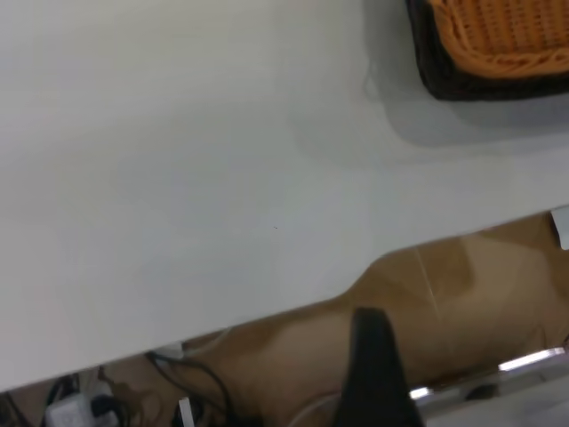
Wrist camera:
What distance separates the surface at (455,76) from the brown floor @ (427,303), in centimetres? 87.0
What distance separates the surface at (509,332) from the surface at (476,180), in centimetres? 84.8
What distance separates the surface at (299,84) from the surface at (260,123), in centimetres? 5.3
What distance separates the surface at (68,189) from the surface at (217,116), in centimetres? 14.6
